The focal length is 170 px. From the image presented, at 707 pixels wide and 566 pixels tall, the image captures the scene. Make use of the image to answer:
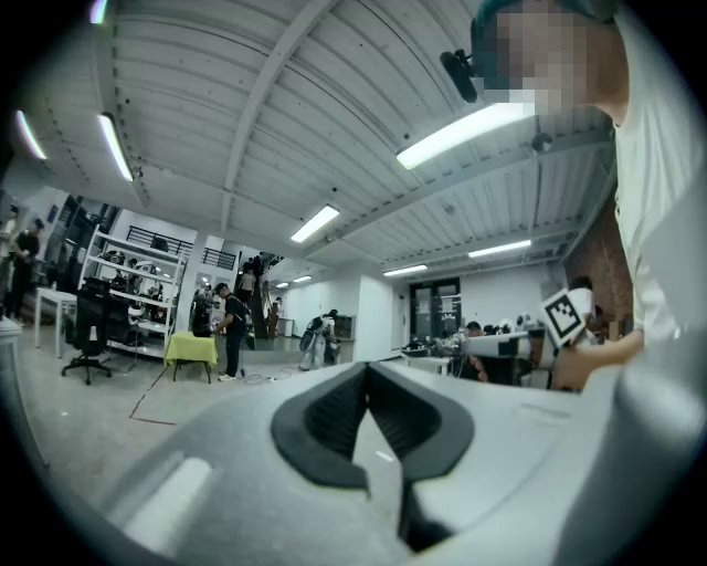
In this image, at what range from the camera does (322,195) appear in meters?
2.285

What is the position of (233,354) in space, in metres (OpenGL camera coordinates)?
(-2.019, -1.171, -2.140)

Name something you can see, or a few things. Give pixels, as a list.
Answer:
- yellow-covered table (189, 350)

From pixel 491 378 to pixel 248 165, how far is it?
8.999 feet

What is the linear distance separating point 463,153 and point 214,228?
14.971 ft

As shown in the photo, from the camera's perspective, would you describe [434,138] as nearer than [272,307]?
Yes

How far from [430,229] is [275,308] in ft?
16.605

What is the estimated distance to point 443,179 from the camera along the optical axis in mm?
1777

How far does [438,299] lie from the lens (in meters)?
5.212

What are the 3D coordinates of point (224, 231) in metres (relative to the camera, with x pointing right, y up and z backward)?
(-2.929, 1.062, -2.924)

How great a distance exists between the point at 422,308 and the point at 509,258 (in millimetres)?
3172

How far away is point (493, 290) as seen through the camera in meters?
4.251

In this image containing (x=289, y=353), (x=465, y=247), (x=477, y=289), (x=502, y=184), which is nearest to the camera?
(x=502, y=184)

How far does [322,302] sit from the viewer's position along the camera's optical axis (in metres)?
5.290

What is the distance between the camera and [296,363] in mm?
3783

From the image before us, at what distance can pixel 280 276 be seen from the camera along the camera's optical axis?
521.9cm

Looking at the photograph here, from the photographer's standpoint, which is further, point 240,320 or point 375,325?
point 375,325

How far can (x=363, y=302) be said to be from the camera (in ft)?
14.569
